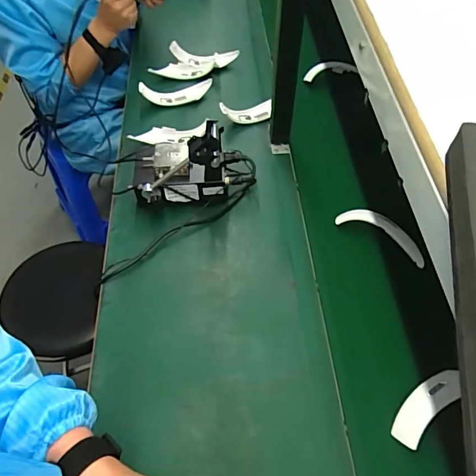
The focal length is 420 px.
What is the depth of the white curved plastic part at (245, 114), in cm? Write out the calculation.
Edge pixels: (221, 112), (271, 109)
True span ~ 12.2 cm
Span in the image = sqrt((271 - 221)**2 + (112 - 109)**2) = 50 px
Depth = focal length * true span / span in the image = 420 * 12.2 / 50 = 102.5 cm
